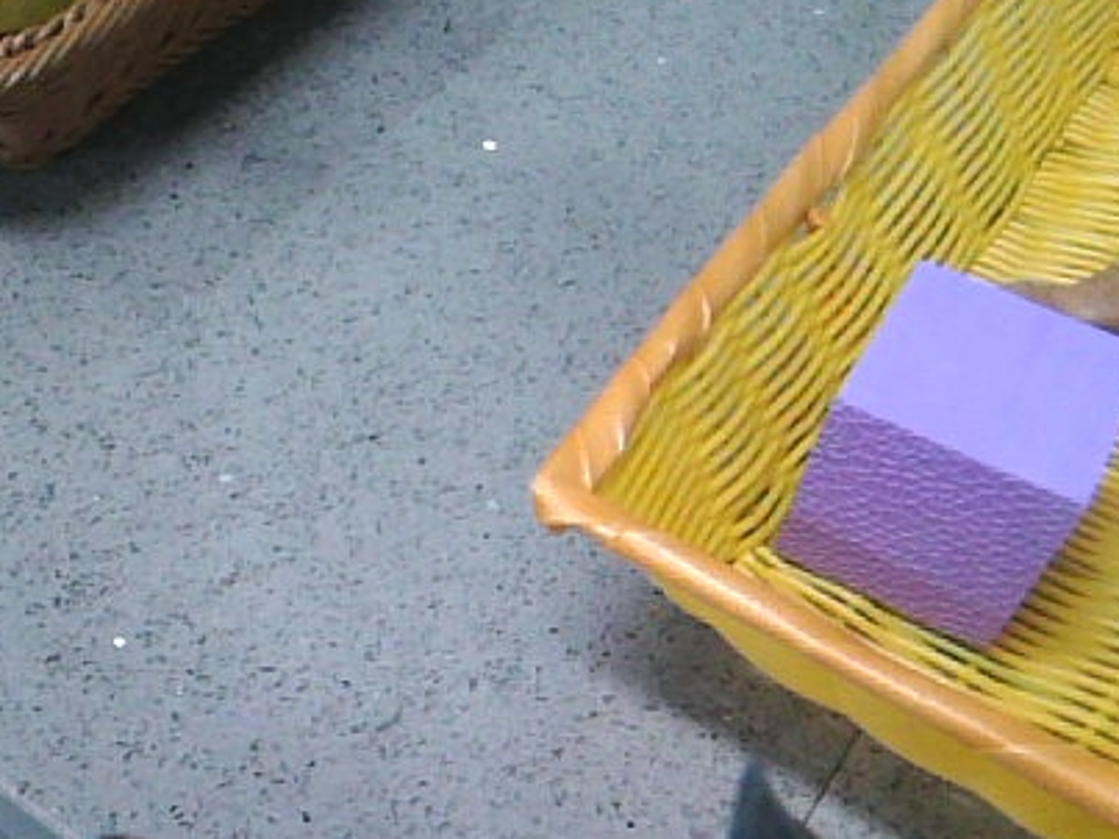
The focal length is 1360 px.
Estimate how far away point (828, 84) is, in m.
0.52
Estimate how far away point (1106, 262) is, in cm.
44.6
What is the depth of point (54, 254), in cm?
47.0
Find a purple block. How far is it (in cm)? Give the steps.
Pixel: (976, 418)
Edge pixels: (896, 608), (1027, 301)
Size in pixels = √((1027 - 896)² + (608 - 301)²) = 334 px
Actual size ≈ 8.1 cm
Depth = focal length · actual size / size in pixels = 1360 · 8.1 / 334 = 33.0 cm
